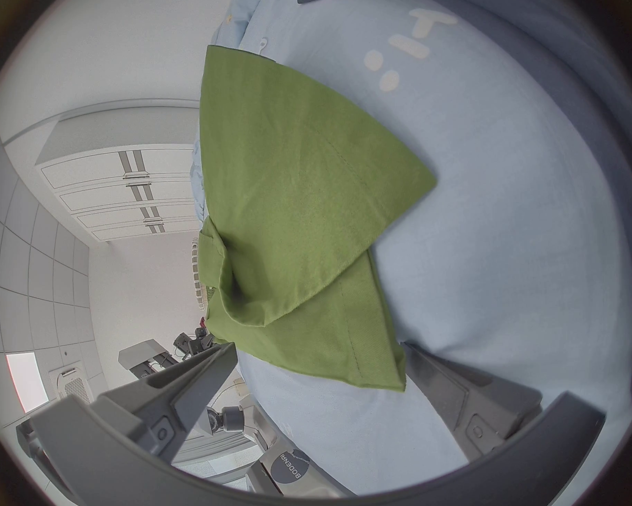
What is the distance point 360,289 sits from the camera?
8.1 centimetres

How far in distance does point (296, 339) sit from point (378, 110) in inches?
5.66

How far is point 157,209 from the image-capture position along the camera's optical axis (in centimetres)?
150.2

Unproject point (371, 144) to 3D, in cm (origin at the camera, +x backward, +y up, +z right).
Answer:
(-6.8, 4.6, 2.4)

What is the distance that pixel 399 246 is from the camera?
0.066m

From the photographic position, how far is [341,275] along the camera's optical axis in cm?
9.1

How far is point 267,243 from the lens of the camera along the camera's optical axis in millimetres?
138

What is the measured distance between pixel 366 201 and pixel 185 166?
172.5 centimetres

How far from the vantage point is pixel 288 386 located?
0.186 meters

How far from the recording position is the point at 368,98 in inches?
2.57

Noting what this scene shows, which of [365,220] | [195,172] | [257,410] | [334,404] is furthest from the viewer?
[195,172]

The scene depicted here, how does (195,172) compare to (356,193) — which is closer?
(356,193)

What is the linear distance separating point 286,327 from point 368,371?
69mm

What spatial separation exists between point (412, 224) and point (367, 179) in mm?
27

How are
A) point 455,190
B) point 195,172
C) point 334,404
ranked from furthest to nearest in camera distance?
1. point 195,172
2. point 334,404
3. point 455,190

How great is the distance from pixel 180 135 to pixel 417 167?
1642 mm

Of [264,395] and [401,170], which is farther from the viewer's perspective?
[264,395]

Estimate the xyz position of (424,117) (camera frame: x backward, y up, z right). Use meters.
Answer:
(-0.049, 0.049, 0.039)

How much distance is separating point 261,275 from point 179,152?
1.546 m

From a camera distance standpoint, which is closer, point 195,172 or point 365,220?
point 365,220

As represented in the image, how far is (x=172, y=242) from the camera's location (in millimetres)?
2297

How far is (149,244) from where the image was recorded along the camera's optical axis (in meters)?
2.124

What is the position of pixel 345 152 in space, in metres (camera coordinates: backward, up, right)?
(-0.077, 0.047, 0.014)
